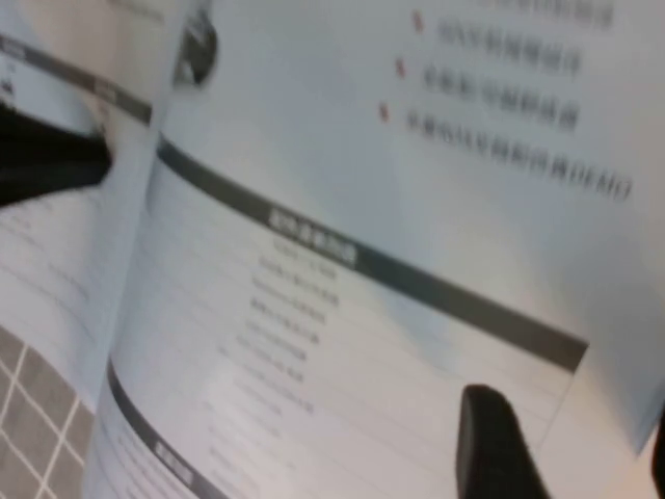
What is the range offset of pixel (247, 426) behind pixel (297, 37)? Report lengths in centimetres. Tell me briefly.
Answer:
The depth gap between pixel (297, 37) and the farther pixel (247, 426) is 2.7 cm.
What is the range offset of pixel (196, 179) behind pixel (513, 297)? Report lengths in centimetres. Tell me briefly.
Answer:
The depth gap between pixel (513, 297) and the farther pixel (196, 179) is 4.7 cm.
What is the range offset of pixel (149, 317) behind pixel (430, 235)? Report lengths in centimetres. Tell me briefly.
Answer:
The depth gap between pixel (430, 235) and the farther pixel (149, 317) is 6.0 cm.
I want to know how far pixel (338, 67) is from the camera. Report lengths in centimetres. Tell me briefly.
Answer:
Pixel (338, 67) sits 17.2 cm from the camera.
How far is pixel (297, 37) from pixel (513, 297)? Report lengths in centimetres. Tell me briefly.
Answer:
The distance from pixel (297, 37) to pixel (513, 297) is 9.2 cm.
How much is the distance from pixel (196, 179) to pixel (338, 67)? Report lengths in centimetres. Tell me briefly.
Answer:
The distance separating pixel (196, 179) and pixel (338, 67) is roughly 6.2 cm.
How far is pixel (430, 235) from pixel (149, 317)? Report lengths in centimetres. Tell me briefly.
Answer:
Pixel (430, 235) and pixel (149, 317) are 11.3 cm apart.
